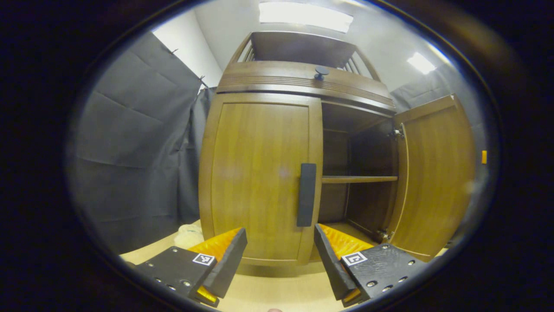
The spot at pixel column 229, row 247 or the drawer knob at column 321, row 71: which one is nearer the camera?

the spot at pixel column 229, row 247

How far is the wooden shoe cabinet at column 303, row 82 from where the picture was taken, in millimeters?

338 mm

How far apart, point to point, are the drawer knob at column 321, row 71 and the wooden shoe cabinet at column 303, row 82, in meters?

0.068 m

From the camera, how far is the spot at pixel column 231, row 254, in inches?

3.4 in

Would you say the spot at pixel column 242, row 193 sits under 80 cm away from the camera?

yep

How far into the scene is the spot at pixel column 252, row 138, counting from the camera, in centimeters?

32.1 cm

